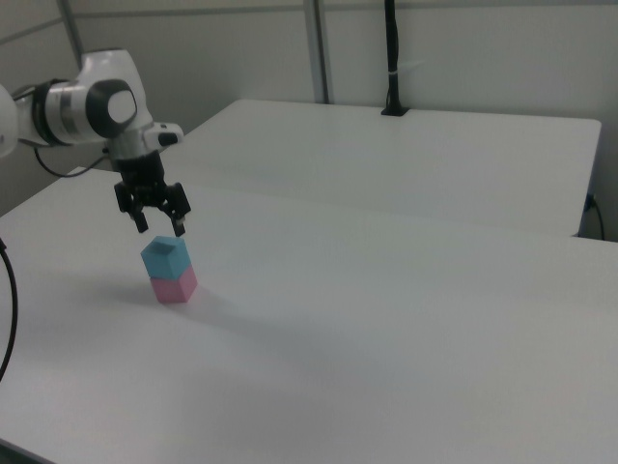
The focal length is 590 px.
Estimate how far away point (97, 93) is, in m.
0.884
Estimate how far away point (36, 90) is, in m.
0.916
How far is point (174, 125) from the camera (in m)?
1.054
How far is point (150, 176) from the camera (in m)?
1.039
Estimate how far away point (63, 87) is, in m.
0.901
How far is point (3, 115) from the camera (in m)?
0.692
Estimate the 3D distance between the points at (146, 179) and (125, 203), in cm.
10.8
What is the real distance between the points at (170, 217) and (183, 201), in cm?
3.9
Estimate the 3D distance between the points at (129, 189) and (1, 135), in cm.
40.1
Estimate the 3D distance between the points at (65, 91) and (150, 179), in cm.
21.1
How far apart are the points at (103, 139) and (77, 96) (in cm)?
7.5
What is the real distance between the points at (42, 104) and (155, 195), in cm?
24.8
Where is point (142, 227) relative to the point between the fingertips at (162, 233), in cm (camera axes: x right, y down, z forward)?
-4.3, -1.1, 1.3
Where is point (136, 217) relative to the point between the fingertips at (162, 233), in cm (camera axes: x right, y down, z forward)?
-5.0, -3.2, 0.0
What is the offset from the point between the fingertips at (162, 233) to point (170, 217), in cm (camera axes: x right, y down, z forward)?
2.7, -3.0, -5.2
